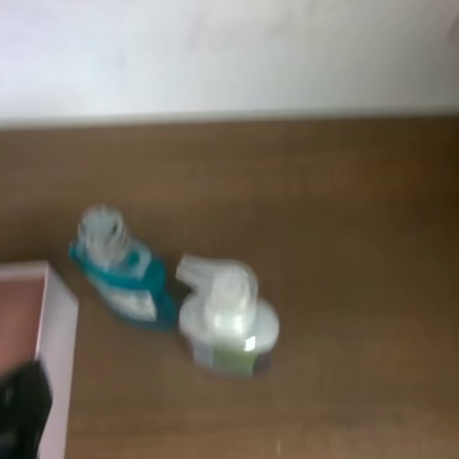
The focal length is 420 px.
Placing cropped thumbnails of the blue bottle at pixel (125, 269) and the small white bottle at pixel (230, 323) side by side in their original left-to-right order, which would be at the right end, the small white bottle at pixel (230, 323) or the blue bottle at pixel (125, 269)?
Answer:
the small white bottle
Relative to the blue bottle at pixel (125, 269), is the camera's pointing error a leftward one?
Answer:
no
